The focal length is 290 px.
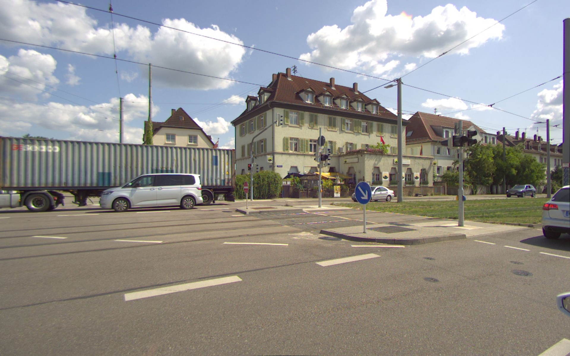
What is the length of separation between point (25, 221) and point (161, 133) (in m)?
36.2

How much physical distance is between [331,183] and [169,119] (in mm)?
27803

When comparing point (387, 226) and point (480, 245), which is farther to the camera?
point (387, 226)

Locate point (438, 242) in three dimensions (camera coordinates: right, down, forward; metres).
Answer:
(3.65, 1.44, 7.05)

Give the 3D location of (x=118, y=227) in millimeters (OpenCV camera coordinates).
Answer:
(-5401, 1471, 9328)

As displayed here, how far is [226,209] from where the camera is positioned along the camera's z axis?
1472cm

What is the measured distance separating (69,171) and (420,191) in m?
37.5

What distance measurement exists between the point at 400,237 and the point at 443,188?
1571 inches

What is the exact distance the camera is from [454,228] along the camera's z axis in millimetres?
8960

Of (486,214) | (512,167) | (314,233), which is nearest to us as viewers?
(314,233)

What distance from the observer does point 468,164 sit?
4628 centimetres

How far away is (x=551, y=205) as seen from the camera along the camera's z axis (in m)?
7.11

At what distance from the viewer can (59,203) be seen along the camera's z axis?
1569 centimetres

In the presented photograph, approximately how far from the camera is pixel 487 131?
56162 millimetres

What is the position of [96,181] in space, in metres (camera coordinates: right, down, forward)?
(-10.68, 0.05, 16.33)

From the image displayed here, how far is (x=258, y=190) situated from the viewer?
2748cm

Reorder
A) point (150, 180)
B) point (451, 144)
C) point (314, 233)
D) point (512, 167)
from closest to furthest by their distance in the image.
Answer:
point (314, 233) < point (451, 144) < point (150, 180) < point (512, 167)

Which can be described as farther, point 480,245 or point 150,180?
point 150,180

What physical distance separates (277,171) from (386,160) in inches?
579

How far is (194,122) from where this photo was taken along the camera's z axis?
1834 inches

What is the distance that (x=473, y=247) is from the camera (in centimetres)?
661

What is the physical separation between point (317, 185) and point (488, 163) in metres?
35.3

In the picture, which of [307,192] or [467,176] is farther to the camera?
[467,176]
